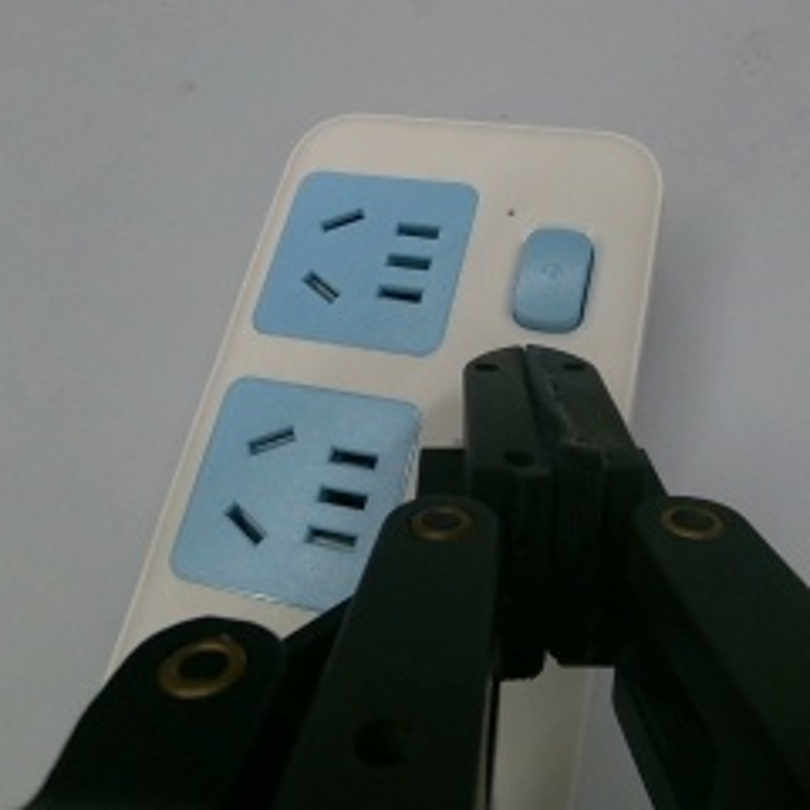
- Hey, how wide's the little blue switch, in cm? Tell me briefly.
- I'd say 1.2 centimeters.
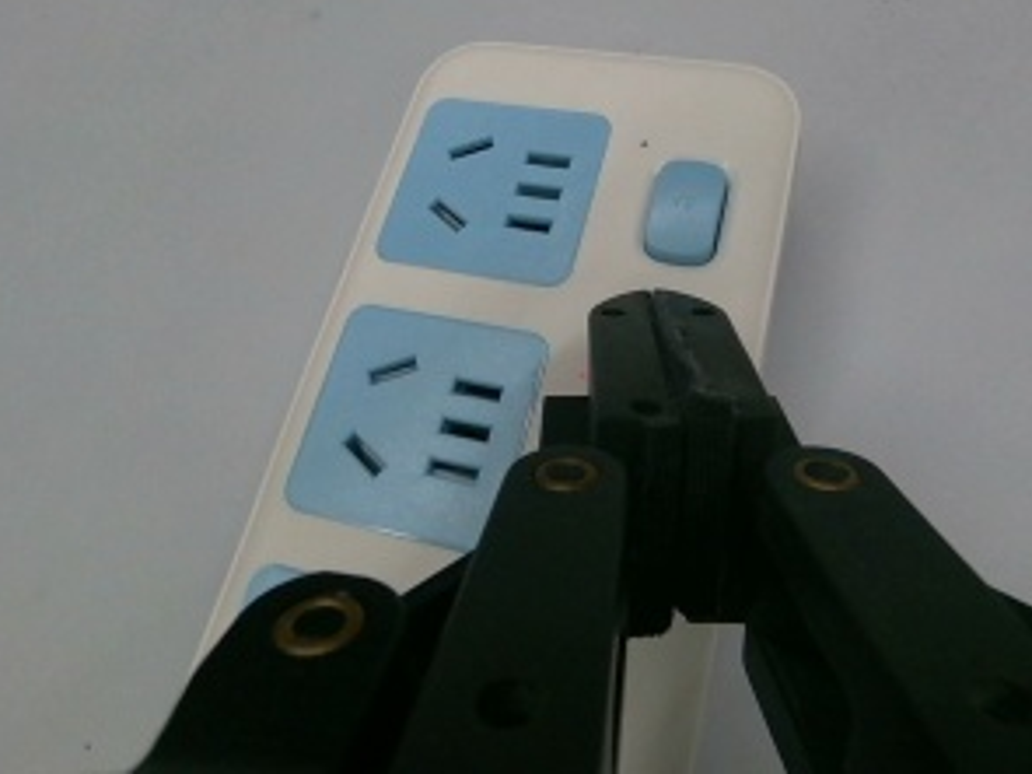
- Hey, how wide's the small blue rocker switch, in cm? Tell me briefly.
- I'd say 1.2 centimeters.
